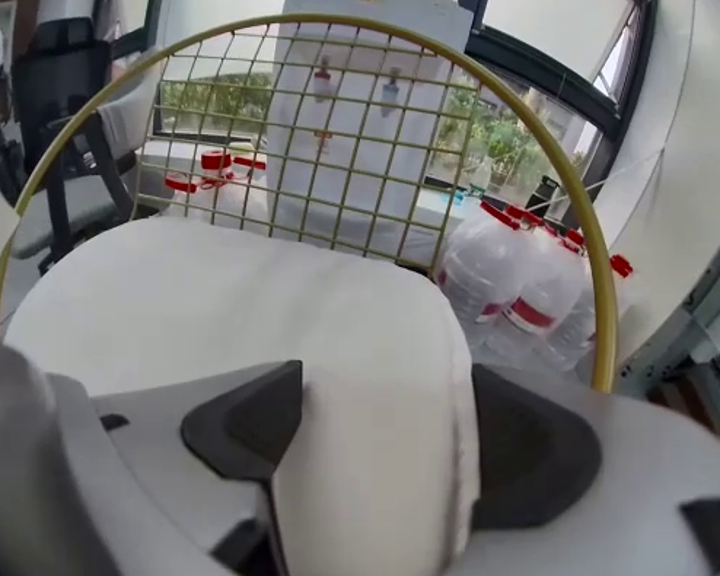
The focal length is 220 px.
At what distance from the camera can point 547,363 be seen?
2.320 ft

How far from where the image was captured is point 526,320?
63.3 centimetres

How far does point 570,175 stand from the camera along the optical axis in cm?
10.2

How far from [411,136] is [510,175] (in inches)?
36.06

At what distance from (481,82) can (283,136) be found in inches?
12.34

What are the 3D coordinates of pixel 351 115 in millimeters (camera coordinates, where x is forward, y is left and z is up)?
(287, 18, 272)

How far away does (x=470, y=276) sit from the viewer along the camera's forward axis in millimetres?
608

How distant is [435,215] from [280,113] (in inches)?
23.91

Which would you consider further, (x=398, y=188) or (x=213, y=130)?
(x=213, y=130)

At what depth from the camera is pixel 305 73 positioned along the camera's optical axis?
244mm

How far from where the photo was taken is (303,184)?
0.368 m

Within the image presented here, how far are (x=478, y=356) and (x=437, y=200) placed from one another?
2.102 feet

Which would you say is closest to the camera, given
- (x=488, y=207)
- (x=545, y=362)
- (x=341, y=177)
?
(x=341, y=177)

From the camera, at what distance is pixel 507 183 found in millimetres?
883

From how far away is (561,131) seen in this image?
622 mm

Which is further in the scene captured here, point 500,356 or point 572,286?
point 500,356

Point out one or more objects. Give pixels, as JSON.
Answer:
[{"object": "cushion", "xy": [226, 301]}]

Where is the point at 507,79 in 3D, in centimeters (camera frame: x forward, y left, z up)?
(55.2, -61.6, 86.8)
